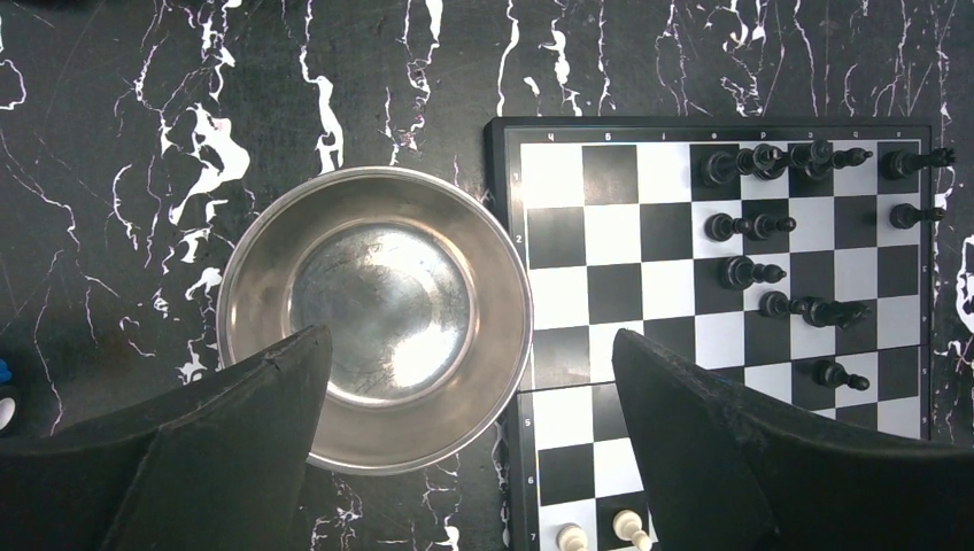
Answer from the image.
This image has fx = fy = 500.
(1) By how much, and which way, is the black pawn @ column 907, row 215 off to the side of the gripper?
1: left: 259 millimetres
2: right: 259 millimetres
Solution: 2
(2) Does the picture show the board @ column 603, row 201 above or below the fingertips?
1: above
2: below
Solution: 1
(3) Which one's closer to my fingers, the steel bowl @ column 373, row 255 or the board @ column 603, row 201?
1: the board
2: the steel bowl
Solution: 2
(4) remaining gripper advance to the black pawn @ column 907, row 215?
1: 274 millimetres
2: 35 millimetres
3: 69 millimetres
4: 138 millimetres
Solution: 4
